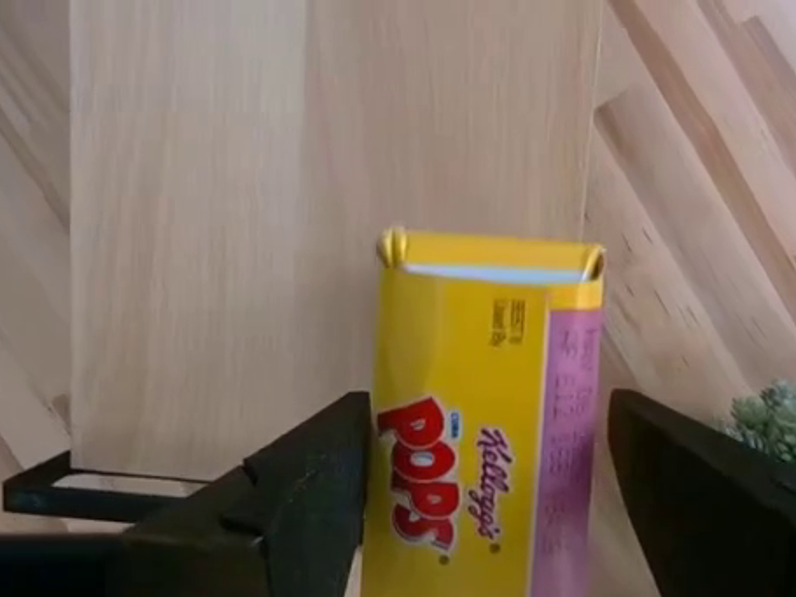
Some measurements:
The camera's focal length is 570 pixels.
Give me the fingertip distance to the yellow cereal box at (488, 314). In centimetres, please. 2.9 cm
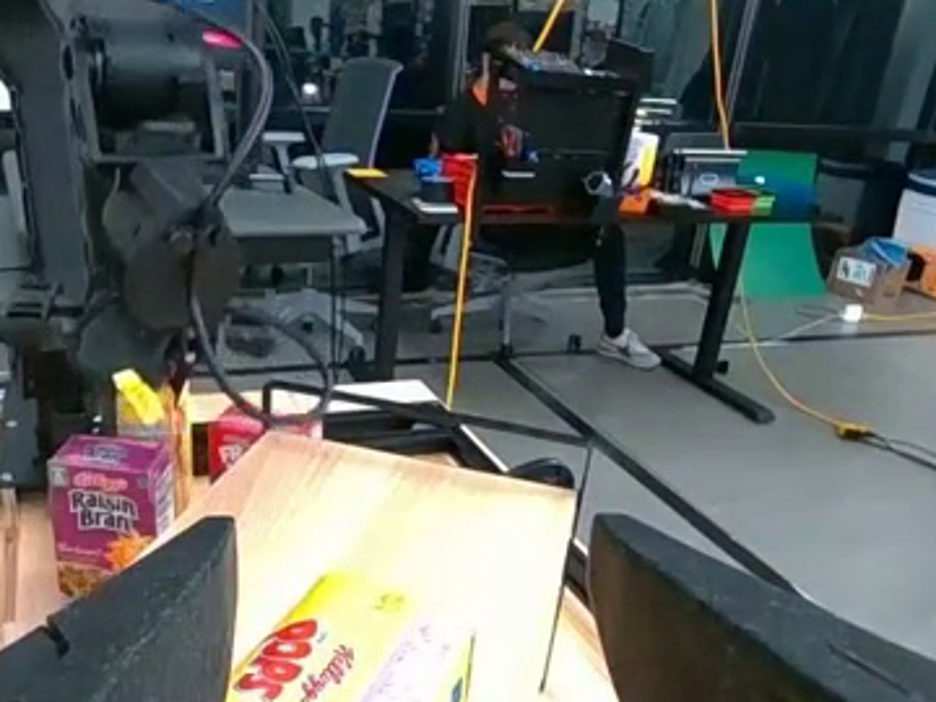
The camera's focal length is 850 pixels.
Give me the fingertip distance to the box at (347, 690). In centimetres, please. 5.9 cm
